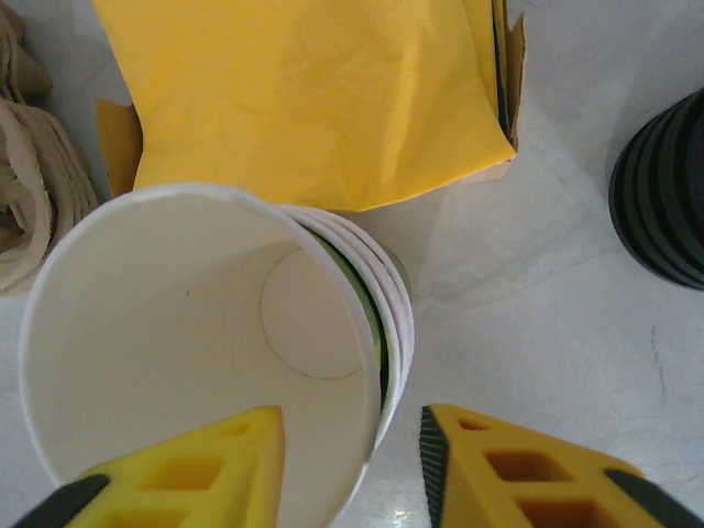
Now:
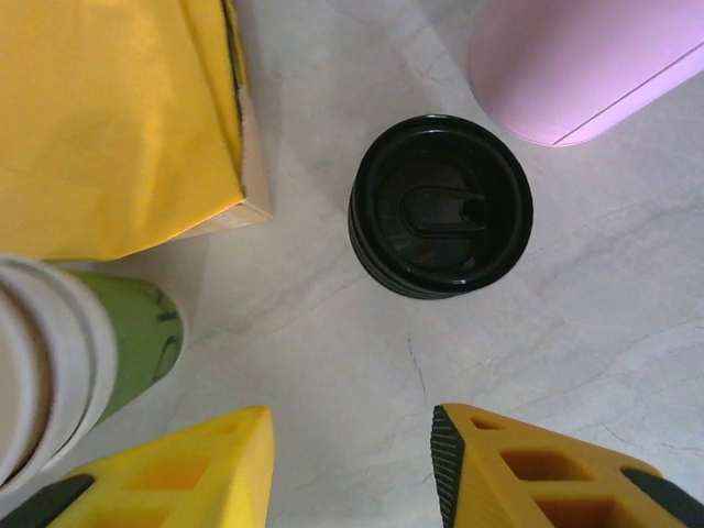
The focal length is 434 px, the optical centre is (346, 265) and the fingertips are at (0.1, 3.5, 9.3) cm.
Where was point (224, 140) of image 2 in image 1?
[482, 82]
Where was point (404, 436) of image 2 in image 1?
[629, 437]
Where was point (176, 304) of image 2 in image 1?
[396, 261]
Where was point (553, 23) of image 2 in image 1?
out of view
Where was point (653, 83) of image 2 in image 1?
out of view
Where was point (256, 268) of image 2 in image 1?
[474, 232]
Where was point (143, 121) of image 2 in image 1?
[399, 55]
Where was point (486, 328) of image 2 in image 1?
out of view
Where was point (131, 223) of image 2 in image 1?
[377, 174]
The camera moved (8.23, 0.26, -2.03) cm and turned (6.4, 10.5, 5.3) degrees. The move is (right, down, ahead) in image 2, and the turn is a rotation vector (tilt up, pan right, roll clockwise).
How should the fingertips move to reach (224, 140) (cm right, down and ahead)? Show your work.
In image 1: (482, 82)
Lens distortion: small
Corrected for the turn = (482, 82) rotated by (-6.4, -10.5, -5.3) degrees = (381, 135)
Shift in x = 381 − 224 = 157 px
Pixels from centre = 381 − 346 = 35 px
Depth = (focal length × move right − pixels from centre × move ahead) / shift = (434 × 8.23 − 35 × (-2.03)) / 157 = (3571.82 − (-71.05)) / 157 = 3642.87 / 157 = 23.2 cm
Right of the camera = (x − centre x) × depth / focal length = (224 − 346) × 23.2 / 434 = -6.5 cm
Down from the camera = (y − centre y) × depth / focal length = (140 − 265) × 23.2 / 434 = -6.7 cm
From the fingertips = (right, down, depth) − fingertips = (-6.5, -6.7, 23.2) − (0.1, 3.5, 9.3) = (-6.6, -10.2, 13.9) cm
Between the fingers? no
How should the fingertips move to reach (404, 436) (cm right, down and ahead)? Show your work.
In image 1: (629, 437)
Lens distortion: small
Corrected for the turn = (629, 437) rotated by (-6.4, -10.5, -5.3) degrees = (552, 453)
Shift in x = 552 − 404 = 148 px
Pixels from centre = 552 − 346 = 206 px
Depth = (focal length × move right − pixels from centre × move ahead) / shift = (434 × 8.23 − 206 × (-2.03)) / 148 = (3571.82 − (-418.18)) / 148 = 3990 / 148 = 27.0 cm
Right of the camera = (x − centre x) × depth / focal length = (404 − 346) × 27.0 / 434 = 3.6 cm
Down from the camera = (y − centre y) × depth / focal length = (436 − 265) × 27.0 / 434 = 10.6 cm
From the fingertips = (right, down, depth) − fingertips = (3.6, 10.6, 27.0) − (0.1, 3.5, 9.3) = (3.5, 7.1, 17.7) cm
Between the fingers? no
